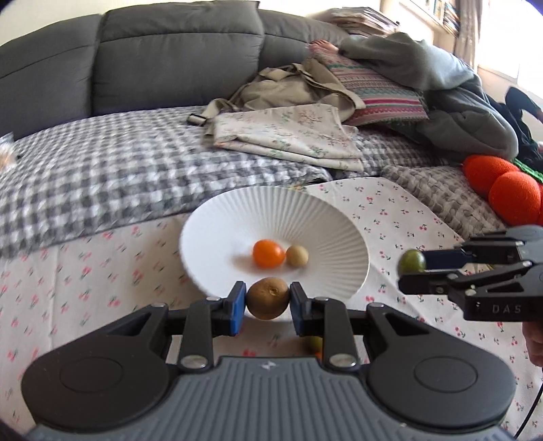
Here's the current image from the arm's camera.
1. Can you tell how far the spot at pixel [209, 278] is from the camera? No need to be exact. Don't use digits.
two hundred thirty-six millimetres
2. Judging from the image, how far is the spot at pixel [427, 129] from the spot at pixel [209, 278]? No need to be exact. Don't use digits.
six hundred ninety-eight millimetres
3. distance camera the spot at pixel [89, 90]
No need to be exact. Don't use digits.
five hundred seventy-three millimetres
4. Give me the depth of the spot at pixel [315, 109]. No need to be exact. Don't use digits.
five hundred sixty-eight millimetres
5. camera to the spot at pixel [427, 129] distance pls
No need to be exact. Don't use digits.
five hundred seventy-seven millimetres
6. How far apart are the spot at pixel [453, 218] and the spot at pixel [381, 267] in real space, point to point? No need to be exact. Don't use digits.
two hundred fourteen millimetres
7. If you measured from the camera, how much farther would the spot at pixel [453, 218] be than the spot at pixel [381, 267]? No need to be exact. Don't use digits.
sixty-two millimetres
